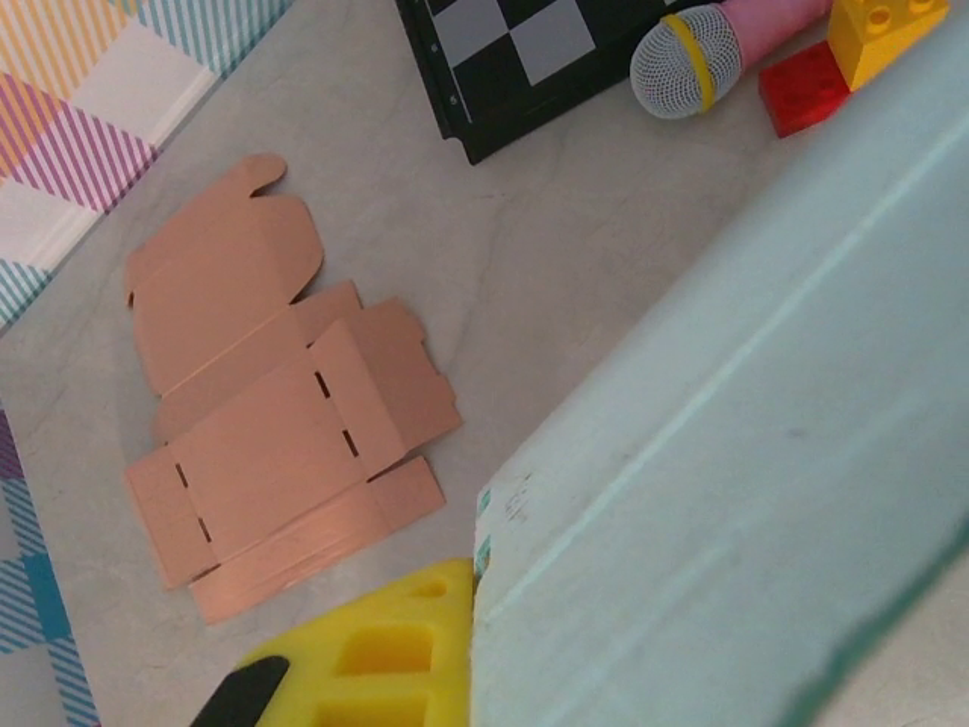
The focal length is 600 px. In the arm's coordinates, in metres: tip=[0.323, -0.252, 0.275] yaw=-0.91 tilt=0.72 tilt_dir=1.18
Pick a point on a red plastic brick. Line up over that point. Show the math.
Red plastic brick: pixel (803, 90)
Going straight down, the gripper lands at: (664, 495)
Error right in the picture: about 0.081 m
Error up in the picture: about 0.202 m
Picture right, in the arm's axes = (cos(yaw), sin(yaw)) = (cos(-0.91), sin(-0.91)) = (0.614, -0.790)
Picture up, in the arm's axes = (-sin(yaw), cos(yaw)) = (0.790, 0.614)
Move = error right * picture right + error up * picture up = 0.081 * (0.614, -0.790) + 0.202 * (0.790, 0.614) = (0.209, 0.060) m
Target = tip + move = (0.323, -0.252) + (0.209, 0.060) = (0.532, -0.192) m
Distance to move = sqrt(0.209^2 + 0.060^2) = 0.217 m
Lined up before moving (within 0.02 m)? 0.217 >= 0.02, so no
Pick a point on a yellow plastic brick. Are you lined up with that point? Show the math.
Yellow plastic brick: pixel (869, 31)
Going straight down, the gripper lands at: (664, 495)
Error right in the picture: about 0.103 m
Error up in the picture: about 0.201 m
Picture right, in the arm's axes = (cos(yaw), sin(yaw)) = (cos(-0.91), sin(-0.91)) = (0.614, -0.790)
Picture up, in the arm's axes = (-sin(yaw), cos(yaw)) = (0.790, 0.614)
Move = error right * picture right + error up * picture up = 0.103 * (0.614, -0.790) + 0.201 * (0.790, 0.614) = (0.222, 0.042) m
Target = tip + move = (0.323, -0.252) + (0.222, 0.042) = (0.545, -0.210) m
Distance to move = sqrt(0.222^2 + 0.042^2) = 0.226 m
Lined up (within 0.02 m)? 0.226 >= 0.02, so no
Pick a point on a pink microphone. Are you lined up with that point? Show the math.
Pink microphone: pixel (691, 59)
Going straight down, the gripper lands at: (664, 495)
Error right in the picture: about 0.032 m
Error up in the picture: about 0.215 m
Picture right, in the arm's axes = (cos(yaw), sin(yaw)) = (cos(-0.91), sin(-0.91)) = (0.614, -0.790)
Picture up, in the arm's axes = (-sin(yaw), cos(yaw)) = (0.790, 0.614)
Move = error right * picture right + error up * picture up = 0.032 * (0.614, -0.790) + 0.215 * (0.790, 0.614) = (0.189, 0.107) m
Target = tip + move = (0.323, -0.252) + (0.189, 0.107) = (0.512, -0.145) m
Distance to move = sqrt(0.189^2 + 0.107^2) = 0.217 m
Lined up (within 0.02 m)? 0.217 >= 0.02, so no
